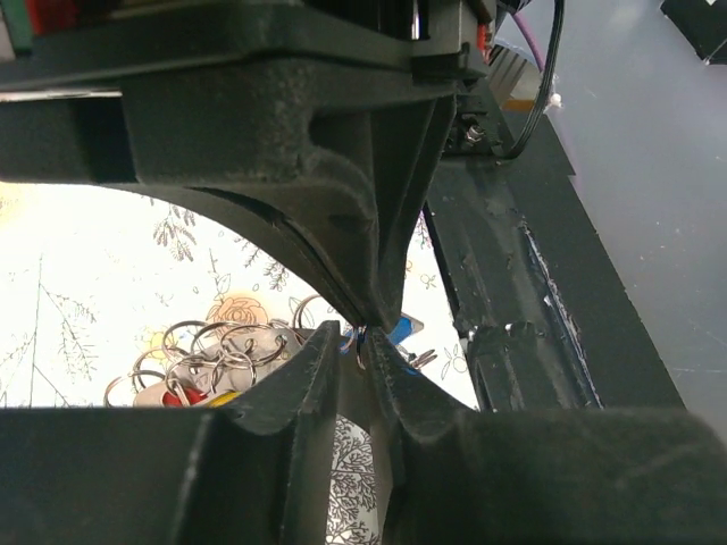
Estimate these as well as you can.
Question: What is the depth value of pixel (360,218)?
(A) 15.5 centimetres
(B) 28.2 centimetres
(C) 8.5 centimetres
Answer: C

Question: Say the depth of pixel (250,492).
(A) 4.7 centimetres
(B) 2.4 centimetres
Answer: A

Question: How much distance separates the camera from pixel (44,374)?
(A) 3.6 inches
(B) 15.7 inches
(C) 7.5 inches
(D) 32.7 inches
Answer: C

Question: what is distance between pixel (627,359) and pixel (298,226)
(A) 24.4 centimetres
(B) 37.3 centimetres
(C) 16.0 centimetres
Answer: A

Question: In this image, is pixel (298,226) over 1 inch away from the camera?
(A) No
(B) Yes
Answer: B

